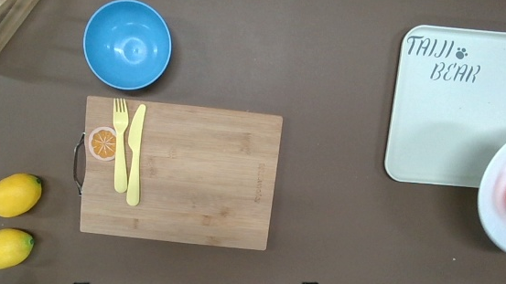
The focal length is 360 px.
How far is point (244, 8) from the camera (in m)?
0.58
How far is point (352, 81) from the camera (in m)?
0.60
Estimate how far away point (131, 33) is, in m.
0.57
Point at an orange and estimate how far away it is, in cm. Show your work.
Pixel: (102, 138)
Edges: (102, 127), (102, 160)
Size in pixels = 160 − 127 = 33 px
Physical size ≈ 5.6 cm
Distance = focal length × physical size ÷ size in pixels = 360 × 5.6 ÷ 33 = 61.1 cm
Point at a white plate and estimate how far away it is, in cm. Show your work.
Pixel: (449, 125)
Edges: (443, 184), (458, 29)
Size in pixels = √((458 − 443)² + (184 − 29)²) = 156 px
Physical size ≈ 26.5 cm
Distance = focal length × physical size ÷ size in pixels = 360 × 26.5 ÷ 156 = 61.2 cm
